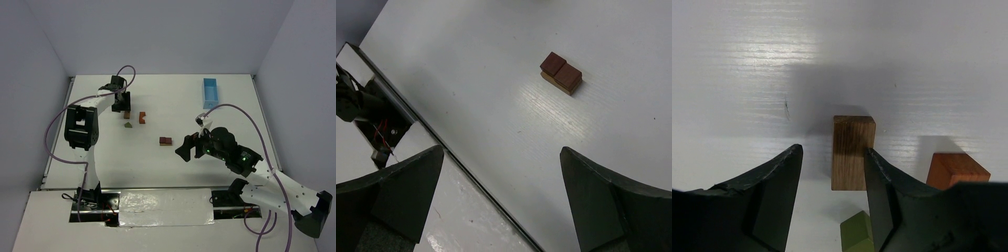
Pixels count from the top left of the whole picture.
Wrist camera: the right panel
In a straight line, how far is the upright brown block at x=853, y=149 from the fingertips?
approx. 16mm
